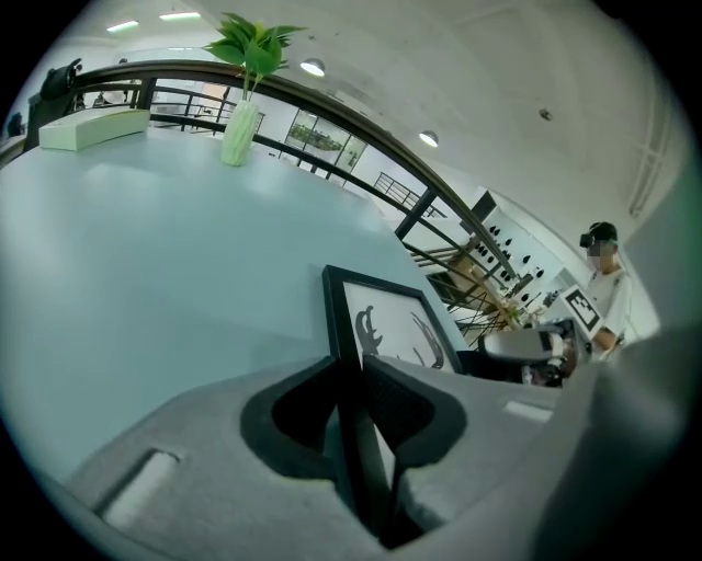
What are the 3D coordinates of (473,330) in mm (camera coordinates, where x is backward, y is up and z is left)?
(-2158, -827, -1906)

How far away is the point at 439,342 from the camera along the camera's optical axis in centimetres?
16.6

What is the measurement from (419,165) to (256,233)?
0.770 m

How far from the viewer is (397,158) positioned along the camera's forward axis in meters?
0.598

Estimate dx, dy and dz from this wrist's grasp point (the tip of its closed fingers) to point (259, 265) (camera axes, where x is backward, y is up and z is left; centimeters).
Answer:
(-2.2, 6.3, 8.6)

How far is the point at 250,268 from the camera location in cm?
12.5

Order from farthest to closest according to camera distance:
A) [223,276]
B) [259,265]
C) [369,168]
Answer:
[369,168] > [259,265] > [223,276]

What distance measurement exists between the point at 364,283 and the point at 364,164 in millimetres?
6539

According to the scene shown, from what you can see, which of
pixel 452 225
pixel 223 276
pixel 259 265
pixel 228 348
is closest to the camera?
pixel 228 348

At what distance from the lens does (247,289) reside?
0.111 meters

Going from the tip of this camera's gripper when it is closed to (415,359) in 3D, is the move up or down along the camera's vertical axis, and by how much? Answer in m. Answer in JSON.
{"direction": "down", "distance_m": 0.024}

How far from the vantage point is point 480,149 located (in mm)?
2669

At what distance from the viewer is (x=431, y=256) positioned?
112.8cm

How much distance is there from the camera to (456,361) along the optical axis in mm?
156

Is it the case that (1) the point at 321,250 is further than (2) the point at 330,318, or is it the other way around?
(1) the point at 321,250

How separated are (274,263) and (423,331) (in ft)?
0.544

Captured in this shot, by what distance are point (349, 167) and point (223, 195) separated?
21.848 feet

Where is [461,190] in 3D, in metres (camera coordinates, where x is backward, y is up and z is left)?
(-3.463, 2.221, -2.818)

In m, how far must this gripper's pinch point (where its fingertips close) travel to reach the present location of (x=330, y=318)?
0.035

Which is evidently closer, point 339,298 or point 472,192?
point 339,298

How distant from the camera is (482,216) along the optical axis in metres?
3.833

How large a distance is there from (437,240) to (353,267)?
3135 millimetres

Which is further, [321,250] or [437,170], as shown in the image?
[437,170]

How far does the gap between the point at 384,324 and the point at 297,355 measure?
8.3 cm

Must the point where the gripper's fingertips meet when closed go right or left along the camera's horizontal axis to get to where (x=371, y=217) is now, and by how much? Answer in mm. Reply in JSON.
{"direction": "right", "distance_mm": 49}

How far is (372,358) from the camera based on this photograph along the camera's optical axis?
9.9cm

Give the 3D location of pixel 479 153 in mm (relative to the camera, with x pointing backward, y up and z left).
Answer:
(-2733, 2892, -3029)
